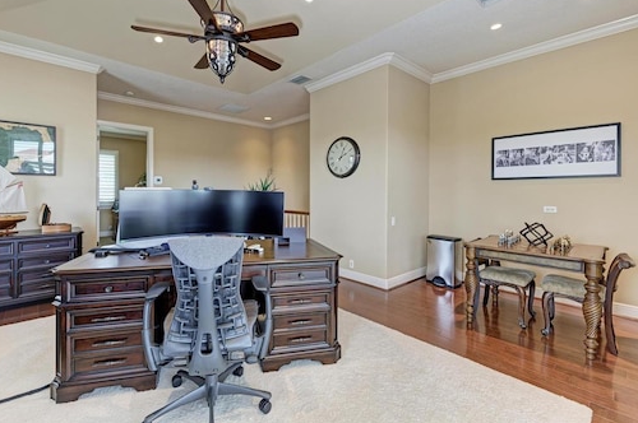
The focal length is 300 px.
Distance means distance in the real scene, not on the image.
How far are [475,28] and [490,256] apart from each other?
8.56 feet

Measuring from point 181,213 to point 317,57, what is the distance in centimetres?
294

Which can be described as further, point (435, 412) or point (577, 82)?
point (577, 82)

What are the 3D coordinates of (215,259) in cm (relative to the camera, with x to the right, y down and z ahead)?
(-57, 25, 161)

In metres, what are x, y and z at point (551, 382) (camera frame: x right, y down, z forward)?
(1.65, 1.22, 2.45)

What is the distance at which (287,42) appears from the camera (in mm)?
3793

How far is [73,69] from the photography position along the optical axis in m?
3.77

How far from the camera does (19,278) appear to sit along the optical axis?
3.19 metres

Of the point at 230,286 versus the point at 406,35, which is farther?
the point at 406,35

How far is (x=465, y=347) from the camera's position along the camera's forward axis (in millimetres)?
2922

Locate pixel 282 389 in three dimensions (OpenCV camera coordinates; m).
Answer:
(-0.27, 1.23, 2.18)

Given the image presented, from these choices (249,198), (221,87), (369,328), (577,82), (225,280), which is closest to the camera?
(225,280)

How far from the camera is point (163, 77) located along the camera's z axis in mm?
4463

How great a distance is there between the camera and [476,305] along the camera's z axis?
3.42m

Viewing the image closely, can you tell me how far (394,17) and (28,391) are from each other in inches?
179

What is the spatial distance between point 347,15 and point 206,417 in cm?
382

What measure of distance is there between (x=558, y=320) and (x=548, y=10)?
10.8 ft

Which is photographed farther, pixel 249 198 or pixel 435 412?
pixel 249 198

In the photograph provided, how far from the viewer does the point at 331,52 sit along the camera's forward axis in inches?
157

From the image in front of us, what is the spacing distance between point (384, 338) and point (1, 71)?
213 inches

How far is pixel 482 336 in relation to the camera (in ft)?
10.3

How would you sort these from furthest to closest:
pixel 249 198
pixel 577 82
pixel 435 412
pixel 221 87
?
pixel 221 87 > pixel 577 82 > pixel 249 198 > pixel 435 412

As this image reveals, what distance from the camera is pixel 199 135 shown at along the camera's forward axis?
6.55 metres
